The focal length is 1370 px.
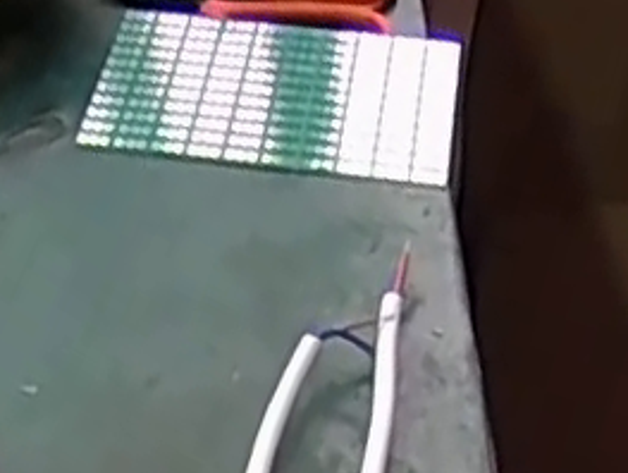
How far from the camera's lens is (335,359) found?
391 millimetres

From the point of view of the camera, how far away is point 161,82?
490 mm

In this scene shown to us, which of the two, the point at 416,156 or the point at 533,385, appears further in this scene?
the point at 533,385

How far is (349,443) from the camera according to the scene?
1.236 ft

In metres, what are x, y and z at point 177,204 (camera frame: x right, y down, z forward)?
(-0.045, -0.011, 0.454)

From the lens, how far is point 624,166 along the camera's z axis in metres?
0.914

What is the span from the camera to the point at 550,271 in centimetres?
96.2

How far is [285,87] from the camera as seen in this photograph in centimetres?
48.9

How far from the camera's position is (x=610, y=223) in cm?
94.2

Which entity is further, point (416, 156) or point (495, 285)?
point (495, 285)

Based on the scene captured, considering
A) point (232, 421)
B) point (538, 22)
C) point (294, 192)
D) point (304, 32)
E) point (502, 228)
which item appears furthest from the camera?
point (502, 228)

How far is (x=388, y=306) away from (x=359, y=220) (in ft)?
0.163

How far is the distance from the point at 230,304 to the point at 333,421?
55 mm

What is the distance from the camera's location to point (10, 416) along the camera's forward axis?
37.9 centimetres

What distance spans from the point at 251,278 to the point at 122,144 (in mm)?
81

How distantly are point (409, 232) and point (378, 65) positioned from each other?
3.00 inches

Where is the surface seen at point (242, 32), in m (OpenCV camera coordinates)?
(-0.027, -0.076, 0.508)

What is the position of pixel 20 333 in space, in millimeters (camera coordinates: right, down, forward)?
(-86, 28, 402)

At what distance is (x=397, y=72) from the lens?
1.607ft

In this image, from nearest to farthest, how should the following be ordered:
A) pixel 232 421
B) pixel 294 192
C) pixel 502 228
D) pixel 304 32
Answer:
pixel 232 421 < pixel 294 192 < pixel 304 32 < pixel 502 228

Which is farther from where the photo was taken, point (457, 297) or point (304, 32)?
point (304, 32)

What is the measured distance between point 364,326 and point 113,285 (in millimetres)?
80

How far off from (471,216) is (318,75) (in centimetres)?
48.1
